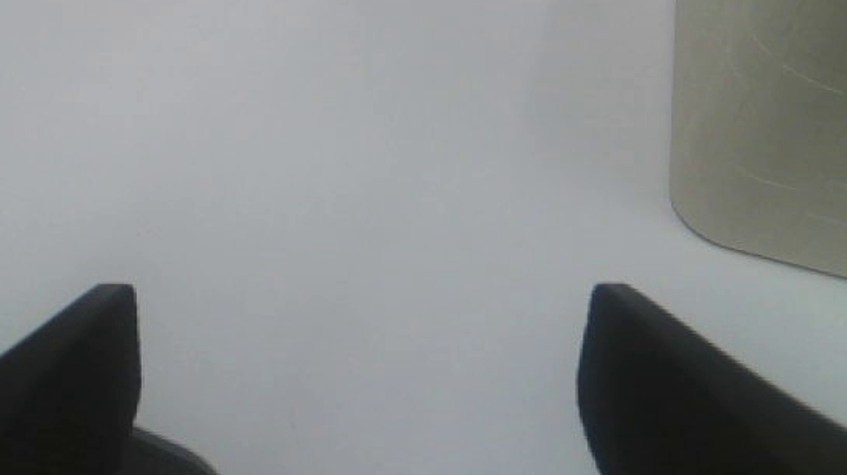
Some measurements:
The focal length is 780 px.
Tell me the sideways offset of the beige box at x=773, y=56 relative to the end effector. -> 18.6 centimetres right
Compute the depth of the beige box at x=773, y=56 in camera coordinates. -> 34.5 centimetres
